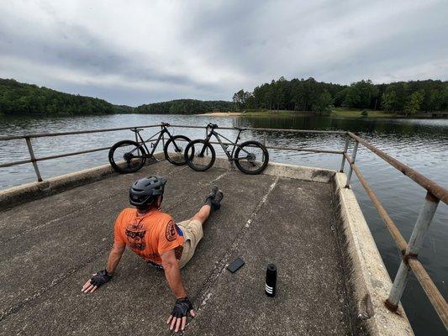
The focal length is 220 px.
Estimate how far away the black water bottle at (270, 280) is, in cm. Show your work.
Opposite edges: (272, 263), (269, 296)
Real span ≈ 34.0 cm
Span in pixels = √((272 − 269)² + (296 − 263)²) = 33 px
Distance from the camera = focal length × real span / span in pixels = 220 × 34.0 / 33 = 226.7 cm
